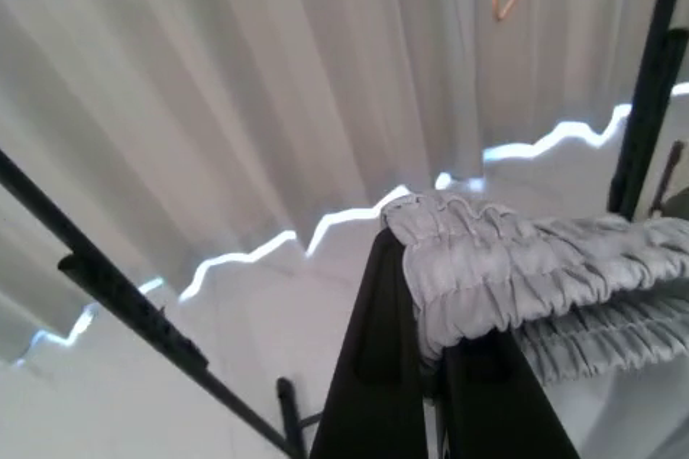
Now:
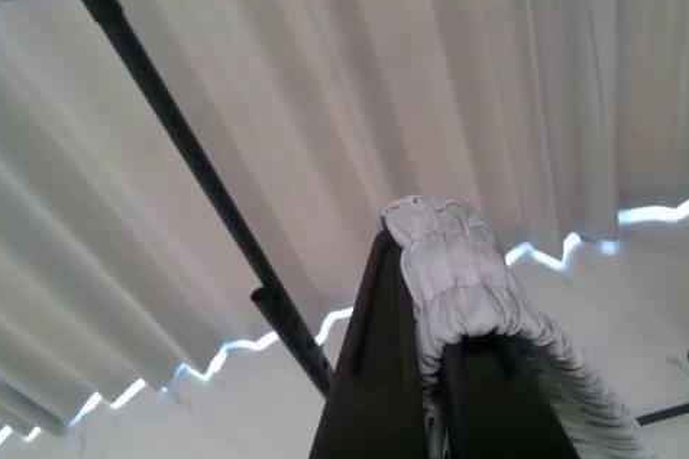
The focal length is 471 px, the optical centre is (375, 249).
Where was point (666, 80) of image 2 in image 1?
[521, 19]
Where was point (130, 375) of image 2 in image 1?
out of view
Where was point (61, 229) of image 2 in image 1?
out of view
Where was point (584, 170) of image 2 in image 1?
[448, 109]
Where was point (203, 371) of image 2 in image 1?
[65, 336]
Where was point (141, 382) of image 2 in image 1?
out of view
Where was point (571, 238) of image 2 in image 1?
[441, 177]
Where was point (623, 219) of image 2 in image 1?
[487, 157]
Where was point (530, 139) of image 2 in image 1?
[394, 78]
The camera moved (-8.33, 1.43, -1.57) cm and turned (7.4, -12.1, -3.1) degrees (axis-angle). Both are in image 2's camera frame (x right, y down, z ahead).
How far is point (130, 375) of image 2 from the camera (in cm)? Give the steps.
In image 1: out of view, so can't triangulate
Depth by eye ≈ 159.1 cm
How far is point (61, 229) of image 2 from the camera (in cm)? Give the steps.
In image 1: out of view, so can't triangulate
Depth by eye ≈ 122.1 cm
